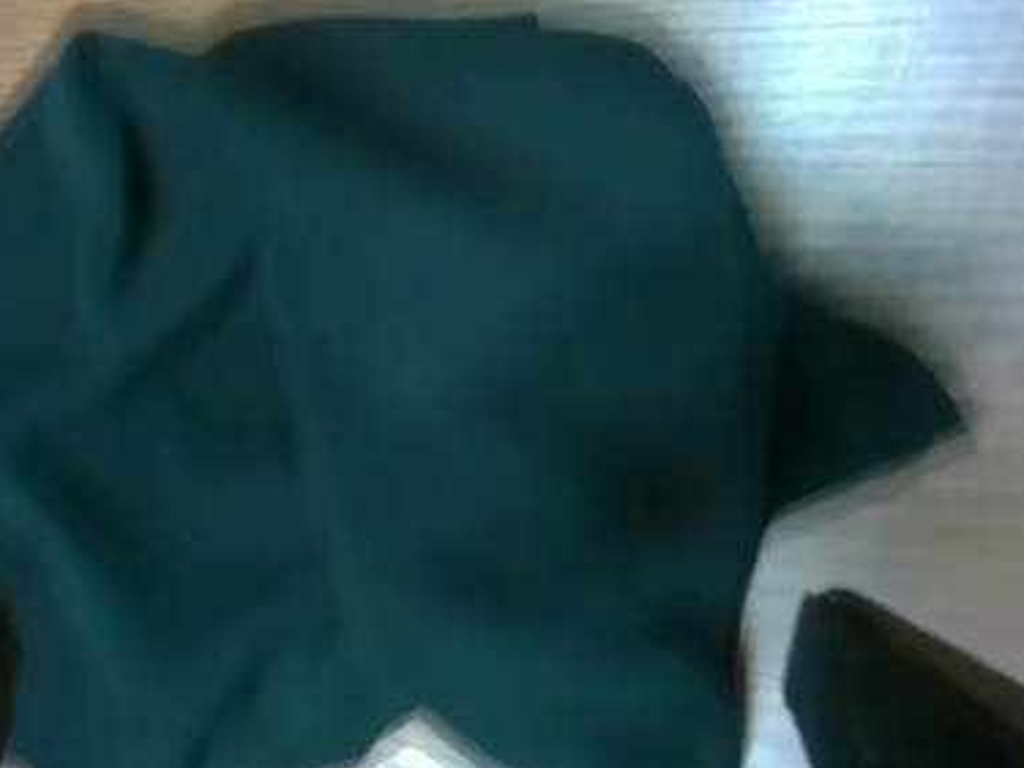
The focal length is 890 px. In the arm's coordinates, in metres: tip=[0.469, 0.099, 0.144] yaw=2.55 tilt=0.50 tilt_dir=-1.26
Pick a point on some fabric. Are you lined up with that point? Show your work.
Fabric: at (329, 375)
Spot straight below the gripper: (625, 380)
Error right in the image ~ -0.086 m
Error up in the image ~ -0.006 m
Image right, in the arm's axes = (cos(yaw), sin(yaw)) = (cos(2.55), sin(2.55)) = (-0.830, 0.558)
Image up, in the arm's axes = (-sin(yaw), cos(yaw)) = (-0.558, -0.830)
Move = error right * image right + error up * image up = -0.086 * (-0.830, 0.558) + (-0.006) * (-0.558, -0.830) = (0.075, -0.043) m
Goal = tip + move = (0.469, 0.099) + (0.075, -0.043) = (0.544, 0.056) m
Length of the move = sqrt(0.075**2 + (-0.043)**2) = 0.086 m
Lined up (within 0.02 m)? 0.086 >= 0.02, so no
